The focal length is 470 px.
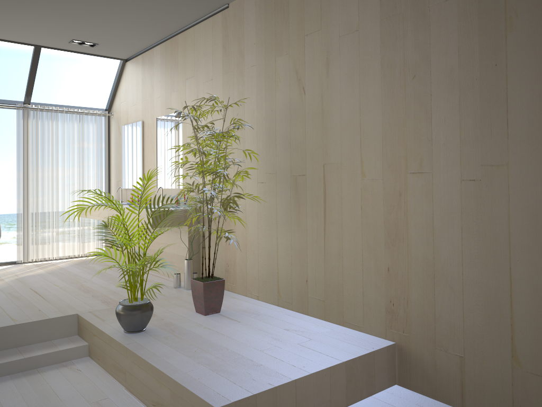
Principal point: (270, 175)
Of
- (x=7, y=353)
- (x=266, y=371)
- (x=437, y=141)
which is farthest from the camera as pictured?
(x=7, y=353)

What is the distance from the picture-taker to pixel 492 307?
2520mm

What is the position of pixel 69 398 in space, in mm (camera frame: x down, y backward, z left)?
(1354, -2842, 1222)

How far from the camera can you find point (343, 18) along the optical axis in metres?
3.36

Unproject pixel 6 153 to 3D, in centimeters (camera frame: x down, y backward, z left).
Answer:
(-68, -1501, 847)

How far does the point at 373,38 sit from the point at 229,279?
101 inches

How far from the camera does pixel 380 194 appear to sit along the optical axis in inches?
122

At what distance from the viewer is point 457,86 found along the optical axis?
8.80 ft

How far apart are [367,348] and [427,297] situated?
1.60ft

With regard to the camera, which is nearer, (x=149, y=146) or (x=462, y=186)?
(x=462, y=186)

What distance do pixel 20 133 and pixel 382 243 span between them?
5.11 m

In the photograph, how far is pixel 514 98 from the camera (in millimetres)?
2433

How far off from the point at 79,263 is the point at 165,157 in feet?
6.47

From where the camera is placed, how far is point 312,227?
11.8 ft

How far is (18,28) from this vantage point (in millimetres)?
5134

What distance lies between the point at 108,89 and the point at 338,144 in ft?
48.0

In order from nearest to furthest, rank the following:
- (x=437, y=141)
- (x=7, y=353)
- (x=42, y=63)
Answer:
(x=437, y=141) → (x=7, y=353) → (x=42, y=63)

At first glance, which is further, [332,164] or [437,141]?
[332,164]

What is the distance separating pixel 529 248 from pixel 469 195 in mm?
409

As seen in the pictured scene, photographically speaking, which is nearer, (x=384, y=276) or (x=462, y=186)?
(x=462, y=186)

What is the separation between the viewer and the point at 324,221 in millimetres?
3503

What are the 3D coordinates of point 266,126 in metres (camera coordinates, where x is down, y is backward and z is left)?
(-0.42, -4.05, 0.04)

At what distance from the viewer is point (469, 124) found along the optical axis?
8.60ft
